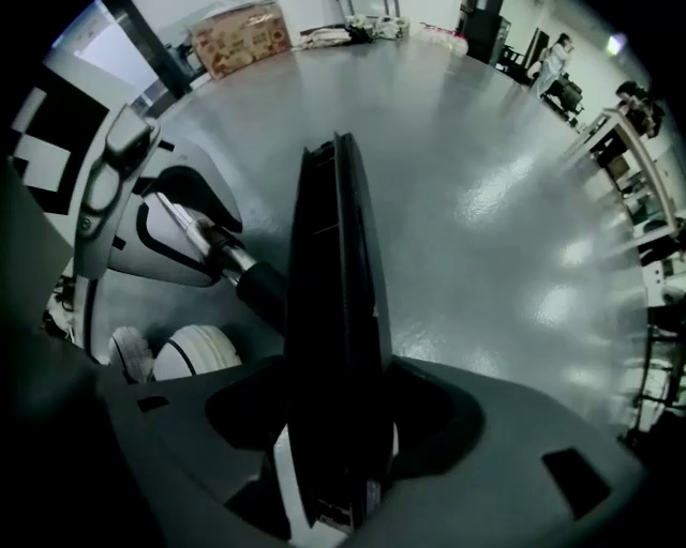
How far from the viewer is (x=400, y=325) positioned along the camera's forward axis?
173 mm

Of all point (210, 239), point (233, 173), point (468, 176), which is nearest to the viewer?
point (210, 239)

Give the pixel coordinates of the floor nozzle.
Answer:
(177, 238)

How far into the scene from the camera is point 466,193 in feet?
0.636

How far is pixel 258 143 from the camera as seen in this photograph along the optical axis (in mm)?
246

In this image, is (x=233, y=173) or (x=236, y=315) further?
(x=233, y=173)

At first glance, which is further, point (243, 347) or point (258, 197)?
point (258, 197)

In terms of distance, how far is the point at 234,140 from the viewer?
0.852ft

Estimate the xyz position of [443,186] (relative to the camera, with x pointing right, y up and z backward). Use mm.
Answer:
(148, 134, -198)

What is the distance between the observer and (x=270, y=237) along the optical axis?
20.5 cm

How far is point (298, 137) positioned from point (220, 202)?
0.727ft

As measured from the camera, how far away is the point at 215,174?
4.56 inches

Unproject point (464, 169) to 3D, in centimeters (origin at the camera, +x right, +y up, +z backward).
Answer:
(20.2, 17.9, -20.2)

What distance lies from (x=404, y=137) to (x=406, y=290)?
0.265 m

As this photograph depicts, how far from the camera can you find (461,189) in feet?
0.641

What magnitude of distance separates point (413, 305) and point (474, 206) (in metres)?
0.179

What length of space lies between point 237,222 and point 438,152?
32.0 centimetres

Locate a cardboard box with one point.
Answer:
[242,32]

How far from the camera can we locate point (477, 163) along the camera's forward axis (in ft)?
0.664
